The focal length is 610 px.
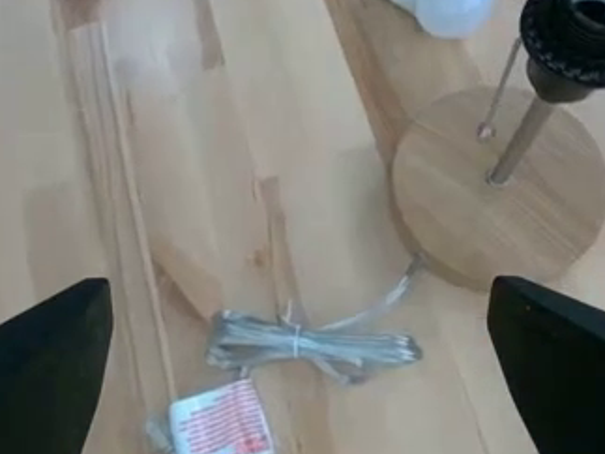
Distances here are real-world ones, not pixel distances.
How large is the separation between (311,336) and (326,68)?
0.21 m

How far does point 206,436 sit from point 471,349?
0.18 meters

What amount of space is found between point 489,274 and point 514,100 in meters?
0.13

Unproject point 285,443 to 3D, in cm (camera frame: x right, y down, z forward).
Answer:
(-1.2, 14.1, 40.8)

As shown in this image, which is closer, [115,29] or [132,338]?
[132,338]

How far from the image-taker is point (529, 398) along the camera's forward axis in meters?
0.10

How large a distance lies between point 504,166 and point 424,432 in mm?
176

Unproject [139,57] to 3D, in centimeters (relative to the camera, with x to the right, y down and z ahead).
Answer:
(-13.8, -14.3, 50.8)

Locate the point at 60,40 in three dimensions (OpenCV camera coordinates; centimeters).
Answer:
(-21.1, -16.3, 51.9)

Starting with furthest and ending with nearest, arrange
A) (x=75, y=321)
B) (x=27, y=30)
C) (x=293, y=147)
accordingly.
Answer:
(x=27, y=30), (x=293, y=147), (x=75, y=321)

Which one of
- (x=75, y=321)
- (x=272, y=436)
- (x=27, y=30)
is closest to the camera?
(x=75, y=321)

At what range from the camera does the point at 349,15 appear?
50.3 cm

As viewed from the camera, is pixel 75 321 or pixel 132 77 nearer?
pixel 75 321

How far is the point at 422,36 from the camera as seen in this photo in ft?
1.62

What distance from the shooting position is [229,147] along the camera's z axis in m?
0.47

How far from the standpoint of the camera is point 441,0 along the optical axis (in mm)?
457

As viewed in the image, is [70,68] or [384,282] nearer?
[384,282]

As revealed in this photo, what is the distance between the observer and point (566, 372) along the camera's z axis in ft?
0.29

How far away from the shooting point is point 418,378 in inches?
16.34

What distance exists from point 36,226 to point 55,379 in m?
0.42

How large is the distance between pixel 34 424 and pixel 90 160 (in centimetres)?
43.3

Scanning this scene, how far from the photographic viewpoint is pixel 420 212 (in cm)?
41.3

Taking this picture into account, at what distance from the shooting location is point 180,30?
0.51 metres
